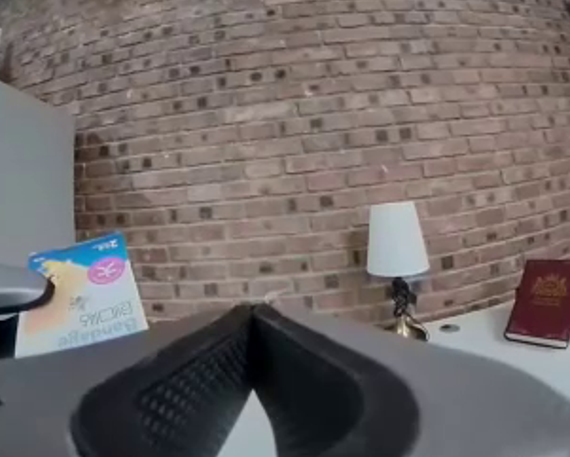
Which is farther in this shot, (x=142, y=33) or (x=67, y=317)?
(x=142, y=33)

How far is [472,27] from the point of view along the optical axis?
78.2cm

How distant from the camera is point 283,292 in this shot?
85.5cm

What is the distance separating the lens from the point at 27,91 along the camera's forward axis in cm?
79.4

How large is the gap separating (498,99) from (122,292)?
3.796 feet

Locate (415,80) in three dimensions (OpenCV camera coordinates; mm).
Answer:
(433, -454, 802)

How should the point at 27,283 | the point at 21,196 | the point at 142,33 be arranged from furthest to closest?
the point at 142,33, the point at 21,196, the point at 27,283

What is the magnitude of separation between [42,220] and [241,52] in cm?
78.9

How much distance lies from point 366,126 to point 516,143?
21.63 inches

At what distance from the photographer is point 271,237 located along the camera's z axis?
0.84 m

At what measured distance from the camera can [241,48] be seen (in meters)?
0.79

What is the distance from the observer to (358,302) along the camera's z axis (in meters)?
0.86

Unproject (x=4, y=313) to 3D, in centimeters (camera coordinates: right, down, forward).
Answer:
(-18.3, 6.8, 14.2)

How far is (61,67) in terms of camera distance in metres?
0.79

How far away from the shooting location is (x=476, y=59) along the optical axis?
2.605 ft

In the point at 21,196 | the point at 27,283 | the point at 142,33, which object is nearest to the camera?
the point at 27,283

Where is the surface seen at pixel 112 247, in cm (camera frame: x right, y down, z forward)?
(-14.5, 2.1, 22.0)

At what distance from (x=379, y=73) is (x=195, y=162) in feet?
2.12

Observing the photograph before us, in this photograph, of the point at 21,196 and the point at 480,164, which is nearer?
the point at 21,196

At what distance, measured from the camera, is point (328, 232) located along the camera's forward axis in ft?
2.76

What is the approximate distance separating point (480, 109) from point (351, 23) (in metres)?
0.52

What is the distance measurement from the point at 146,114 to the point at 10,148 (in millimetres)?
432
